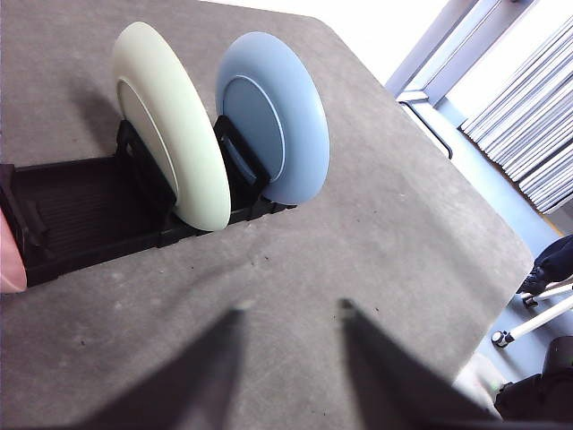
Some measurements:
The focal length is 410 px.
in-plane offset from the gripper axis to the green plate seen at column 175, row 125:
left by 8.8 centimeters and up by 2.8 centimeters
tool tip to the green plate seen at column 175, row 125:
21.8 centimeters
